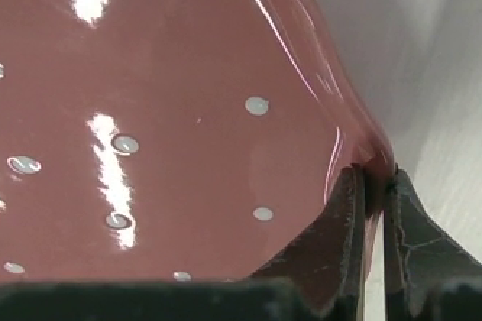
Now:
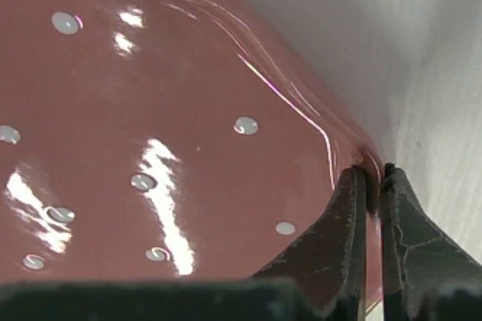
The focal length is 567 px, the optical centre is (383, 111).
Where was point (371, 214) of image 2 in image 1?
on the gripper
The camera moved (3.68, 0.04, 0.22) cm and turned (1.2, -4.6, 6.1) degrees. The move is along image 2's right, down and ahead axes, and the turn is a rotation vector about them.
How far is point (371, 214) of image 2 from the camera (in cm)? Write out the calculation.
Same point in image 1: it moves with the camera, so can't triangulate
Depth by eye: about 10.8 cm
